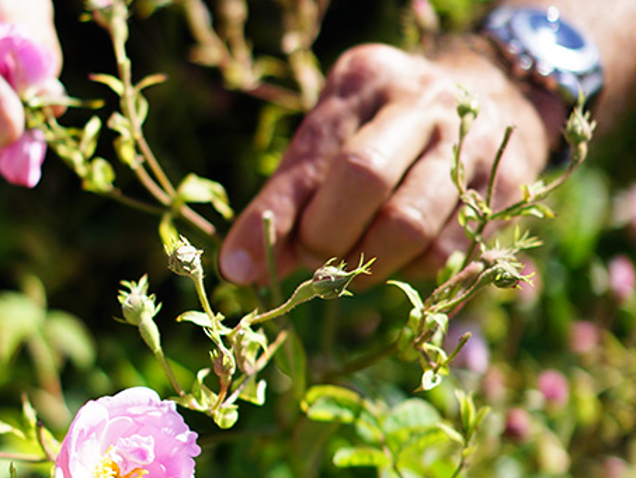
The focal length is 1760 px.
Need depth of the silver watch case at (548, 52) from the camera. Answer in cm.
54.6 centimeters
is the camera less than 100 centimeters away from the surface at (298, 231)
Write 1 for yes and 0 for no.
1
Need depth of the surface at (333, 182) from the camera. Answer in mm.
468 millimeters
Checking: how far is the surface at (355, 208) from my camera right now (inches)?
18.5 inches
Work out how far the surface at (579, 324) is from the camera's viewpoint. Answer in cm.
67.4 centimeters
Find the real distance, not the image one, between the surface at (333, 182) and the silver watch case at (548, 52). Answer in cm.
11.9 centimeters
